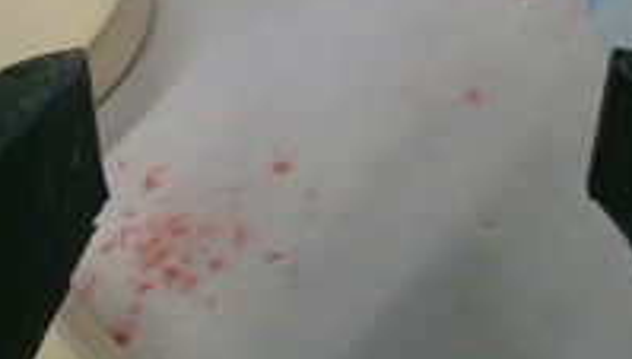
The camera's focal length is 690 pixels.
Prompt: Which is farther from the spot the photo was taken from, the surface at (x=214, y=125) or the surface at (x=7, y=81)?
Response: The surface at (x=214, y=125)

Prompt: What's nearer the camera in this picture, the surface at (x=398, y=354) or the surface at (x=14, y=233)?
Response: The surface at (x=14, y=233)

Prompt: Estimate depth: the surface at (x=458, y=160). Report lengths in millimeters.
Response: Approx. 147 mm

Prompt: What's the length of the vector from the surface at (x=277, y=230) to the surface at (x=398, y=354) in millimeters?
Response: Approx. 37 mm

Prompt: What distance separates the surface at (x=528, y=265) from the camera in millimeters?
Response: Approx. 134 mm

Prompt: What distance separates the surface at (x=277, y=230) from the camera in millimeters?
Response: Approx. 152 mm

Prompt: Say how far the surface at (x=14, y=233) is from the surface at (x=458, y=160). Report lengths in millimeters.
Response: Approx. 94 mm

